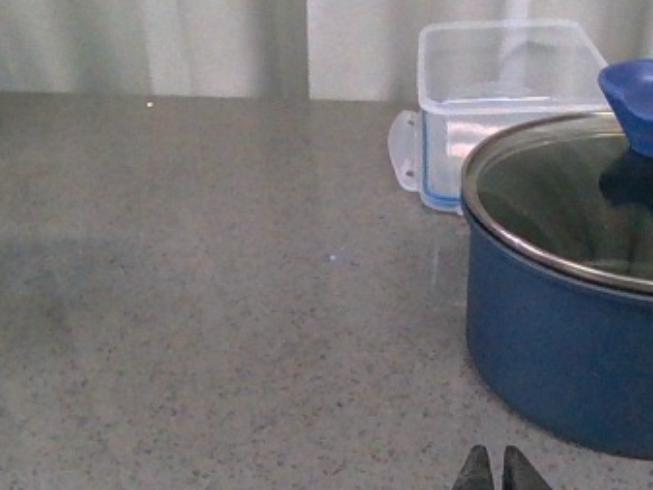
> Tell me the distance between pixel (121,353) and pixel (152,229).
(A) 136 millimeters (B) 195 millimeters
A
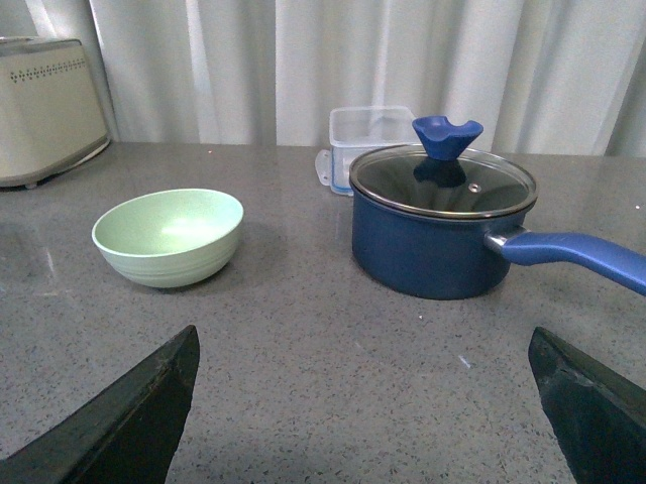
> Tell me the distance between pixel (218,245) and the navy pot near (434,237).
(A) 179 millimeters (B) 264 millimeters
A
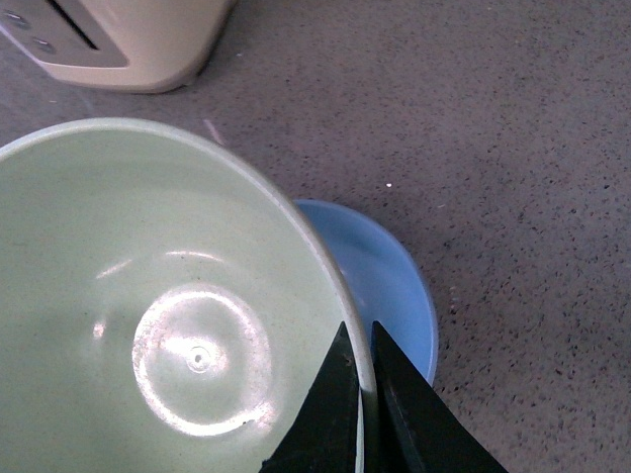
> Tell me the distance between pixel (181,134) and pixel (153,335).
(A) 63 millimeters (B) 90 millimeters
B
